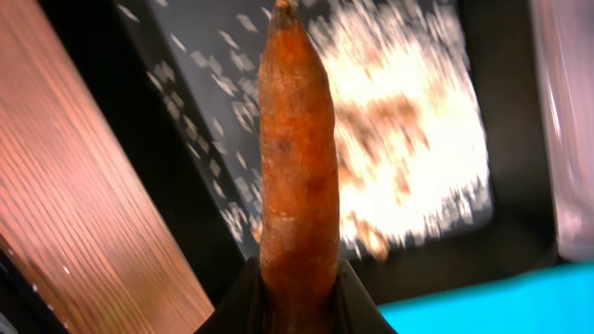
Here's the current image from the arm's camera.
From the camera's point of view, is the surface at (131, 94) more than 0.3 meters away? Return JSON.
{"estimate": false}
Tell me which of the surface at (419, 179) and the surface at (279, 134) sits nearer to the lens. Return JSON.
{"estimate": "surface at (279, 134)"}
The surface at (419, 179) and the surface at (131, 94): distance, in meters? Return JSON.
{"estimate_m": 0.177}
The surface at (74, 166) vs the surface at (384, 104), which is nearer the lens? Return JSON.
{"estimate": "surface at (384, 104)"}
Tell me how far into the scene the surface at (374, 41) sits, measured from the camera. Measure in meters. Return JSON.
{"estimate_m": 0.154}
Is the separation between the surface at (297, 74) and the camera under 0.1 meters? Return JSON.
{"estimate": true}
